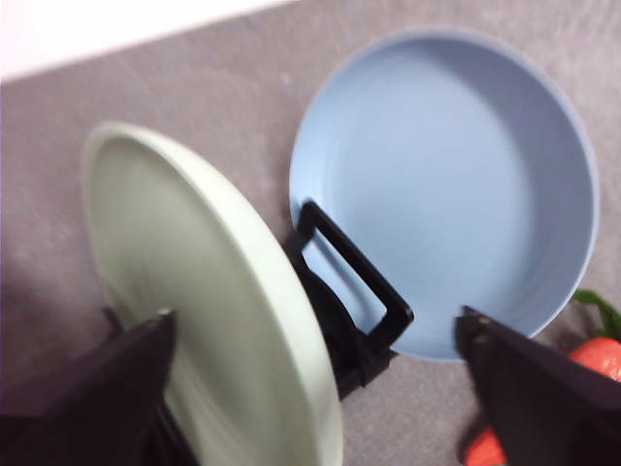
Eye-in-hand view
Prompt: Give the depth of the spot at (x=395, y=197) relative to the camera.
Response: 30.8 centimetres.

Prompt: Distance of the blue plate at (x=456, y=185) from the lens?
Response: 28.2 centimetres.

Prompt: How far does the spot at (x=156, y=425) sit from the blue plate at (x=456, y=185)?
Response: 25.0 centimetres.

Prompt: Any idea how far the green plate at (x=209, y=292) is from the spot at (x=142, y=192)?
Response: 6.3 centimetres.

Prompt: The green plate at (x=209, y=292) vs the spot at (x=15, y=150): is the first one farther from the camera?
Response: No.

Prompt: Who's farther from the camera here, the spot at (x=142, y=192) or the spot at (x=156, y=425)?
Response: The spot at (x=142, y=192).

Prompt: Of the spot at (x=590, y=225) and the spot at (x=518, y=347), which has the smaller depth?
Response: The spot at (x=518, y=347).

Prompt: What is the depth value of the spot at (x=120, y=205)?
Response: 23.2 centimetres.

